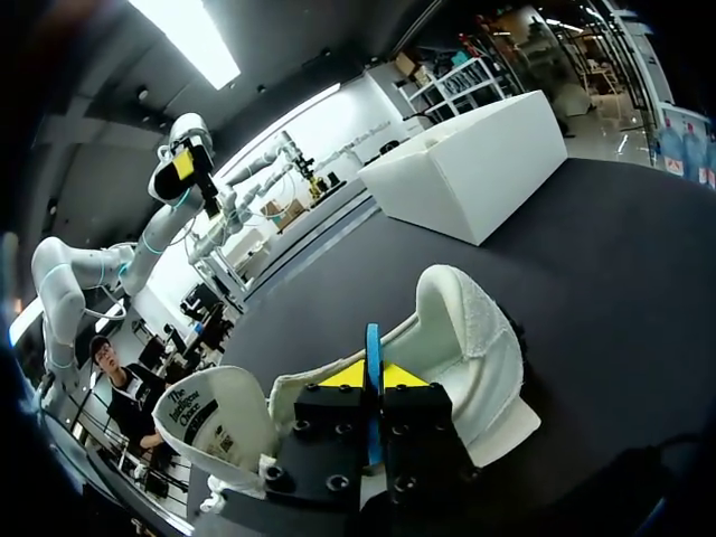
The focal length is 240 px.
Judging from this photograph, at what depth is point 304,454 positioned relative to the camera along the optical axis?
2.04 inches

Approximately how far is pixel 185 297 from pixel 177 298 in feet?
0.682

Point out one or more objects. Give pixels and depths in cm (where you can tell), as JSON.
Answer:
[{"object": "shoe", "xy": [469, 323], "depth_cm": 8.1}, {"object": "tongue", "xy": [217, 418]}, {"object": "insole", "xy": [371, 340]}]

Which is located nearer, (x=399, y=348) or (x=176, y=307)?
(x=399, y=348)

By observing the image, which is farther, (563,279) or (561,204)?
(561,204)

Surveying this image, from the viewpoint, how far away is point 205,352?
387.4cm

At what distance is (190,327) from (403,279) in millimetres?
5793

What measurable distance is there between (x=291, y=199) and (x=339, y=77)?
9.002 feet

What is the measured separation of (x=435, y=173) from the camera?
0.819 ft

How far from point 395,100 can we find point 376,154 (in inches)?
57.12

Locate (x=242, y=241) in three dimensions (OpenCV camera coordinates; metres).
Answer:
(-2.605, -0.673, 4.070)

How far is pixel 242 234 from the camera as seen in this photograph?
4038 mm

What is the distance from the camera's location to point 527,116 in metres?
0.239

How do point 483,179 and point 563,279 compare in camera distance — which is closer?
point 563,279

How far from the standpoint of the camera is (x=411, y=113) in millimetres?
3883

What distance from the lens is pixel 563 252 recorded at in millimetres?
189

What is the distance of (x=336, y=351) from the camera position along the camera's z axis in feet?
0.997

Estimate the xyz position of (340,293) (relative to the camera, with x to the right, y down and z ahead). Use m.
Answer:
(-0.063, 0.034, 0.434)
